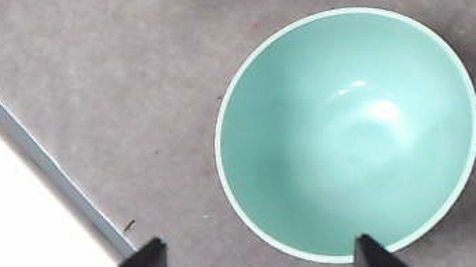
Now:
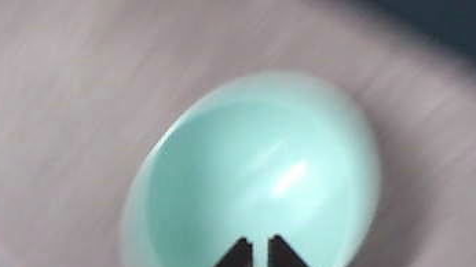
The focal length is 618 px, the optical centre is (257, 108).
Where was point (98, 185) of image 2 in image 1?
[172, 118]
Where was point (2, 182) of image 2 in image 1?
[74, 117]
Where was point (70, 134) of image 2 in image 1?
[141, 66]
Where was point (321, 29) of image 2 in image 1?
out of view
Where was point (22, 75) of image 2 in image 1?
[89, 6]
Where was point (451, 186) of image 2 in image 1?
out of view
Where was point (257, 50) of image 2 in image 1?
out of view
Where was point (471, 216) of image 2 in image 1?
out of view
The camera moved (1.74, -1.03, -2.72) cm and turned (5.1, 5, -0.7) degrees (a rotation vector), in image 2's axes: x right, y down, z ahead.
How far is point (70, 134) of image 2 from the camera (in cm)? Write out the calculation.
Same point in image 1: (141, 66)
Lens distortion: small
Without the rotation = (141, 66) rotated by (-5.1, -5, 0.7) degrees = (85, 119)
Parallax in x = 85 - 70 = 15 px
Pixels from centre = 85 - 257 = -172 px
Depth = (focal length * move right - pixels from centre * move ahead) / parallax = (618 * 1.74 - (-172) * (-2.72)) / 15 = (1075.32 - 467.84) / 15 = 607.48 / 15 = 40.5 cm
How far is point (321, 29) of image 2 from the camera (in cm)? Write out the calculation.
Same point in image 1: out of view, so can't triangulate
Estimated depth ~ 39.8 cm
